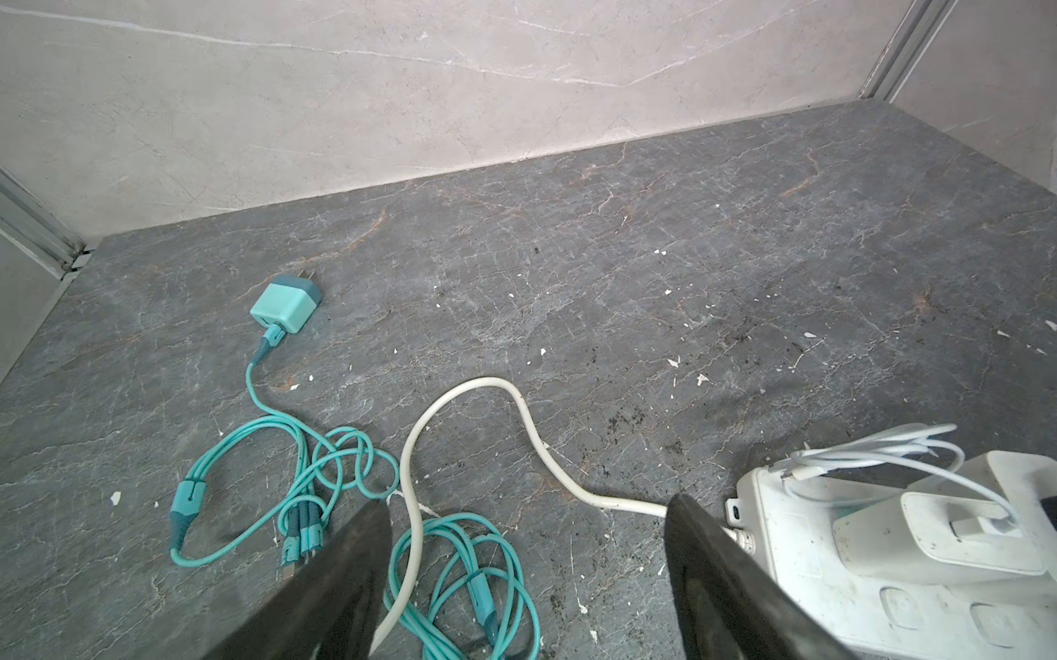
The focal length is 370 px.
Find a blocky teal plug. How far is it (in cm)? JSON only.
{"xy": [284, 308], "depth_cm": 34.2}
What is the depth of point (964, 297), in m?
0.346
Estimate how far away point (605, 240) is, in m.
0.414
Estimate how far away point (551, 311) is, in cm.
35.8
